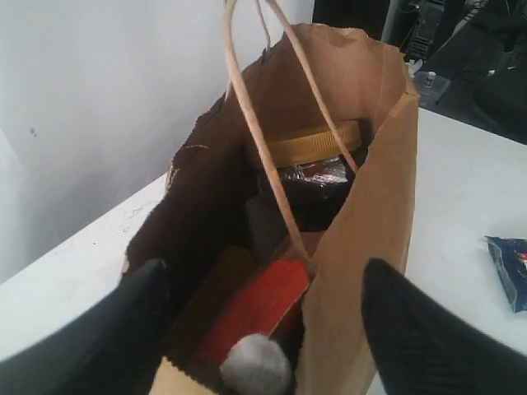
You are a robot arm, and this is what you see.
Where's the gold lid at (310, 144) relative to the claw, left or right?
right

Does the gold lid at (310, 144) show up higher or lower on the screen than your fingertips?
higher

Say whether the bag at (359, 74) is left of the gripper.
no

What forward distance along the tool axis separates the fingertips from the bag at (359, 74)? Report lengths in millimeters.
230 mm

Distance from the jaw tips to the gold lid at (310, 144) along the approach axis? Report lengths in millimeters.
178 mm

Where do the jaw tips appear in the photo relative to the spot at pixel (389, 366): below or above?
above

